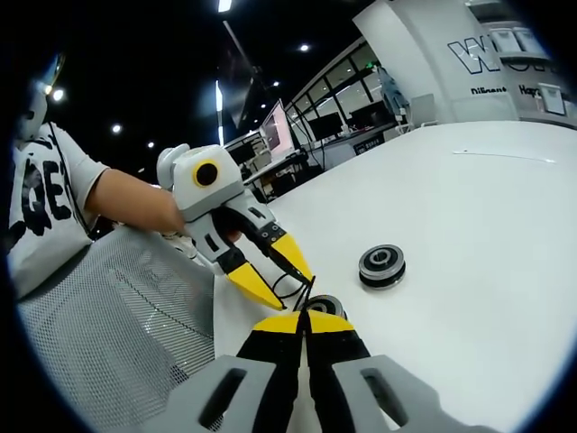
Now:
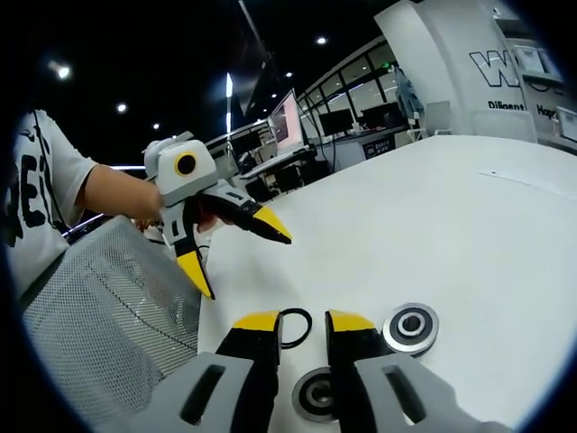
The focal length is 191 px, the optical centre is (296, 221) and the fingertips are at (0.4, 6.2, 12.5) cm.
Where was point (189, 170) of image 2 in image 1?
[210, 180]
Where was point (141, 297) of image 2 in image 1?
[158, 290]
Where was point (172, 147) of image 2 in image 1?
[188, 155]
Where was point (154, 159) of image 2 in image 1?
[168, 168]
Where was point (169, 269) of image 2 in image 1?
[186, 265]
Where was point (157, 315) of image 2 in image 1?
[172, 305]
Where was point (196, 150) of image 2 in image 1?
[217, 157]
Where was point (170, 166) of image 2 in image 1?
[188, 176]
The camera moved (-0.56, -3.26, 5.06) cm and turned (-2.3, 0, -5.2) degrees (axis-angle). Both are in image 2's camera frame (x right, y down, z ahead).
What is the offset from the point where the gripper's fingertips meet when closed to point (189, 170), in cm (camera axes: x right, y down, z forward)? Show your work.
Match in image 1: (210, 180)
Lens distortion: too large to triangulate
Depth ≈ 19.0 cm
Right of the camera ≈ -12.3 cm
Down from the camera ≈ -5.9 cm
Offset = (right, down, depth) − fingertips = (-12.3, -5.9, 19.0) − (0.4, 6.2, 12.5) = (-12.7, -12.1, 6.5) cm
Between the fingers? no
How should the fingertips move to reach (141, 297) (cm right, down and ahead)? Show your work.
Match in image 1: (158, 290)
Lens distortion: too large to triangulate
Depth ≈ 16.9 cm
Right of the camera ≈ -19.9 cm
Down from the camera ≈ 9.8 cm
Offset = (right, down, depth) − fingertips = (-19.9, 9.8, 16.9) − (0.4, 6.2, 12.5) = (-20.3, 3.6, 4.4) cm
Between the fingers? no
